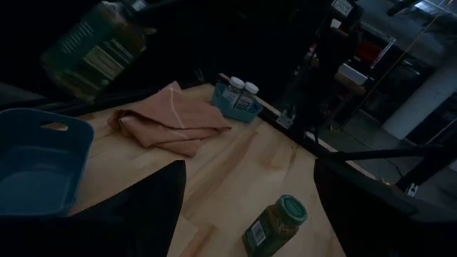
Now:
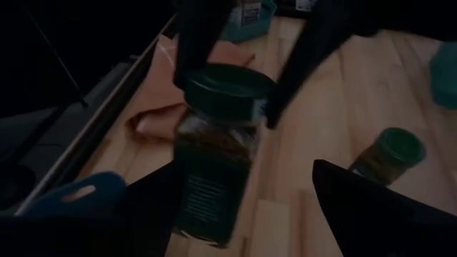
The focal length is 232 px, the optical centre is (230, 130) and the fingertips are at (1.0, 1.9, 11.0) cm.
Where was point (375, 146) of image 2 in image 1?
[276, 204]
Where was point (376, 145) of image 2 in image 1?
[277, 204]
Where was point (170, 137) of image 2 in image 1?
[141, 141]
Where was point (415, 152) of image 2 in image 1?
[301, 214]
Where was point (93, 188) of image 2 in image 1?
[66, 128]
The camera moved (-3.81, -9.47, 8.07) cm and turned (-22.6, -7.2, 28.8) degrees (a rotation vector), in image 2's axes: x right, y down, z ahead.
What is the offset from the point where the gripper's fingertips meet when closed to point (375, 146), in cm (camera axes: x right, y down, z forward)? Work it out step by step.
Same point in image 1: (276, 204)
Lens distortion: small
Without the rotation = (276, 204) rotated by (22.6, 7.2, -28.8) degrees = (313, 76)
Disparity in y = 76 - 146 = -70 px
Pixels from centre = 76 - 130 = -54 px
Depth = (focal length * move down - pixels from centre * move ahead) / disparity = (232 * (-9.47) - (-54) * 8.07) / (-70) = (-2197.04 - (-435.78)) / (-70) = -1761.26 / (-70) = 25.2 cm
Right of the camera ≈ 16.0 cm
Down from the camera ≈ 1.8 cm
Offset = (right, down, depth) - fingertips = (16.0, 1.8, 25.2) - (1.0, 1.9, 11.0) = (15.0, -0.1, 14.2) cm
Would closing now pinch that exact spot? no
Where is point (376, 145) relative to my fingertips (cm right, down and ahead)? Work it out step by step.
Same point in image 1: (277, 204)
Lens distortion: small
Without the rotation = (277, 204) rotated by (22.6, 7.2, -28.8) degrees = (314, 75)
Disparity in y = 75 - 145 = -70 px
Pixels from centre = 75 - 130 = -55 px
Depth = (focal length * move down - pixels from centre * move ahead) / disparity = (232 * (-9.47) - (-55) * 8.07) / (-70) = (-2197.04 - (-443.85)) / (-70) = -1753.19 / (-70) = 25.0 cm
Right of the camera ≈ 15.9 cm
Down from the camera ≈ 1.6 cm
Offset = (right, down, depth) - fingertips = (15.9, 1.6, 25.0) - (1.0, 1.9, 11.0) = (14.9, -0.3, 14.0) cm
Would closing now pinch that exact spot? no
